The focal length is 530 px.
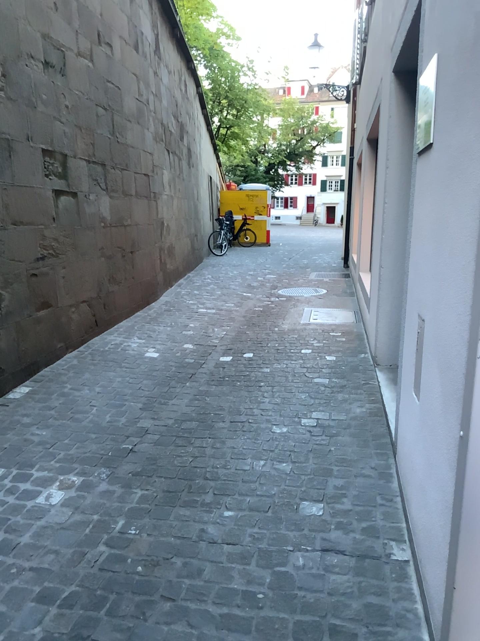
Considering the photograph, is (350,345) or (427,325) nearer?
(427,325)

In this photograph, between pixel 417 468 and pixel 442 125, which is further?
pixel 417 468

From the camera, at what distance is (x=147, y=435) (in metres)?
2.98

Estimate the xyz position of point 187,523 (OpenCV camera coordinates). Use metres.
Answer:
(-0.21, 0.85, 2.17)

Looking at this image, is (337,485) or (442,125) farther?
(337,485)

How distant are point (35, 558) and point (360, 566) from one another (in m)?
1.19

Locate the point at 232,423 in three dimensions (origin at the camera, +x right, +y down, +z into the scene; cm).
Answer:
(-4, 64, 312)

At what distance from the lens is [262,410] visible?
10.8ft

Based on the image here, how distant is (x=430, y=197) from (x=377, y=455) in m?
1.42

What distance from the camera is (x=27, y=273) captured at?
3.85 m

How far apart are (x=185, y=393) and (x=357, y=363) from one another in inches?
54.7

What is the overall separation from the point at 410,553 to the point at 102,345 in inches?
131

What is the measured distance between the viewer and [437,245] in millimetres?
1706

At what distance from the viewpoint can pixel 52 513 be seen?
2258mm

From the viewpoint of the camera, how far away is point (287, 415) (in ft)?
10.5

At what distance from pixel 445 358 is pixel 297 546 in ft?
3.08

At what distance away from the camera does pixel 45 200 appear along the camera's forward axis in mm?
4078

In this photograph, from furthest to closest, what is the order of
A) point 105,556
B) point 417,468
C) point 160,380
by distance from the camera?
point 160,380 → point 105,556 → point 417,468

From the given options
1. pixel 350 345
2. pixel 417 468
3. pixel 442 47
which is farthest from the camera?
pixel 350 345

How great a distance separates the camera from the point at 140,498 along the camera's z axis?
93.0 inches

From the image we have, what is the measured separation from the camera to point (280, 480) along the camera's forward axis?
246cm

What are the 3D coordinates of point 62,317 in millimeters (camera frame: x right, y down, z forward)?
(-1445, 37, 4367)

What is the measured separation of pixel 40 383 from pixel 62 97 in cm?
240
